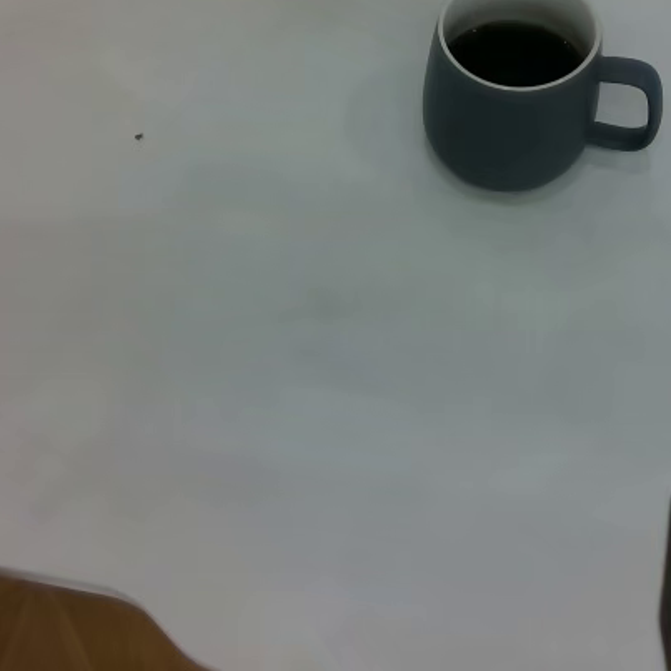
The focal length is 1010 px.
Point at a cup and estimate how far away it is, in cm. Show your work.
Position in the image: (513, 124)
Opposite edges: (423, 114), (601, 48)
Apparent size = sqrt((601 - 423)**2 + (114 - 48)**2) = 190 px
Real size ~ 10.2 cm
Distance = focal length * real size / apparent size = 1010 * 10.2 / 190 = 54.2 cm
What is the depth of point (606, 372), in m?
0.519
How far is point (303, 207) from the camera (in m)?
0.566
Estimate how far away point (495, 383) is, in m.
0.515
